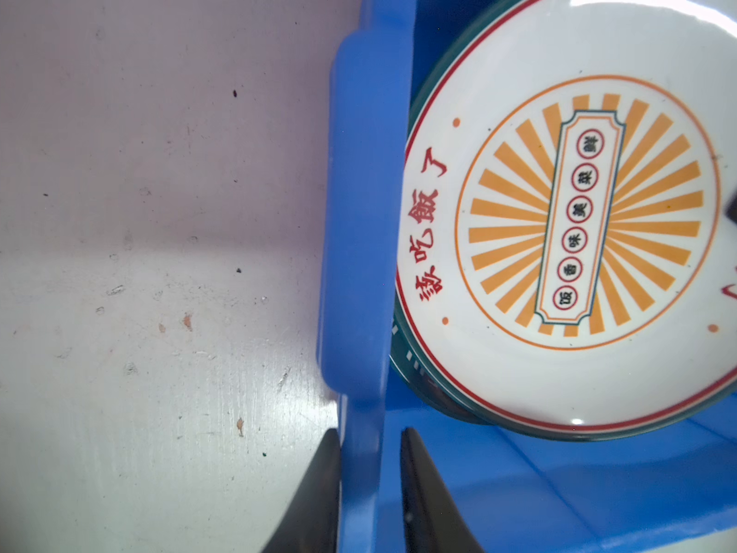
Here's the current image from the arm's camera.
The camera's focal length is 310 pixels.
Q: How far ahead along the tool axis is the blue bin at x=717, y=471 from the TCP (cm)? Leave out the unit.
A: 4.0
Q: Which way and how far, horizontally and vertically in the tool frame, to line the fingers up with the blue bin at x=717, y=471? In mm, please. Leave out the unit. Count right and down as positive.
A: 187, 77
